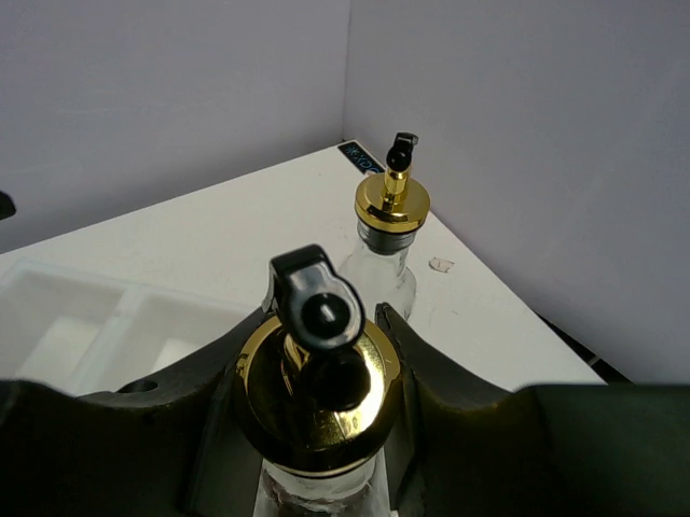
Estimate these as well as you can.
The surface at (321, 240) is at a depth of 53.3 cm.
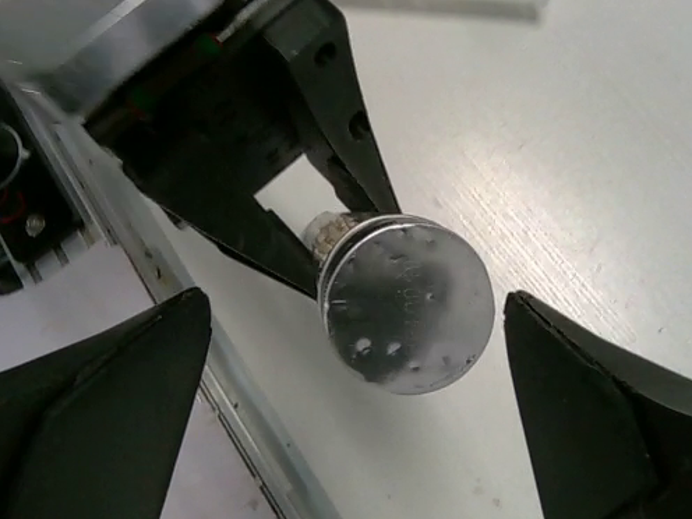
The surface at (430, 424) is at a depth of 42.7 cm.
